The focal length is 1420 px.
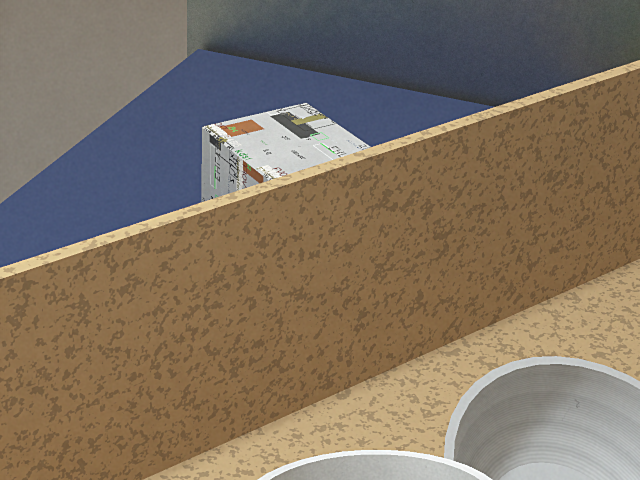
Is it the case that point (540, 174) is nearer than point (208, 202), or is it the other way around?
point (208, 202)

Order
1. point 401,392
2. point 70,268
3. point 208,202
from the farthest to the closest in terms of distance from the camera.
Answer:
point 401,392, point 208,202, point 70,268

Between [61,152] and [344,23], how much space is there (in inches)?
77.16

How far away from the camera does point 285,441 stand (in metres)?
0.612

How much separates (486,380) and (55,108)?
8.753ft

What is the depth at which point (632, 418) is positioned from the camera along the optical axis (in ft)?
1.503

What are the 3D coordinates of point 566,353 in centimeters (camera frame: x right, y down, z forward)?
(11.8, 5.4, 68.0)

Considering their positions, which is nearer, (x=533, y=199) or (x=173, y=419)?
(x=173, y=419)

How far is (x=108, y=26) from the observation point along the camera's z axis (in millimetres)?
3432

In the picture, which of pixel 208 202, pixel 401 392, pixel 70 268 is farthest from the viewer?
pixel 401 392

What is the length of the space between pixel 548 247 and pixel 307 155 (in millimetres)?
128

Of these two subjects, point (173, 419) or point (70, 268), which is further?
point (173, 419)

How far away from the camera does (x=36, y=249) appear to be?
2.457ft

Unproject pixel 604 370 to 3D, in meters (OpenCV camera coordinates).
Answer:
(0.091, 0.042, 0.455)

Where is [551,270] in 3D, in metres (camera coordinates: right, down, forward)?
(0.116, 0.015, 0.712)

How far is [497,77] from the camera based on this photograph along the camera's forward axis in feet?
3.048

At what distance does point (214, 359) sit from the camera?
1.913 feet

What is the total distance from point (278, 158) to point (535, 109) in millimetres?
129

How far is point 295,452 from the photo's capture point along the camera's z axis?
1.987 feet

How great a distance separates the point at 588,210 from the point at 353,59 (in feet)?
0.970

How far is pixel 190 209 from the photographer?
0.546 meters

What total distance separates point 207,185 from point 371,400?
159 mm

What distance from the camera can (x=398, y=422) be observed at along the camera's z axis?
24.68 inches
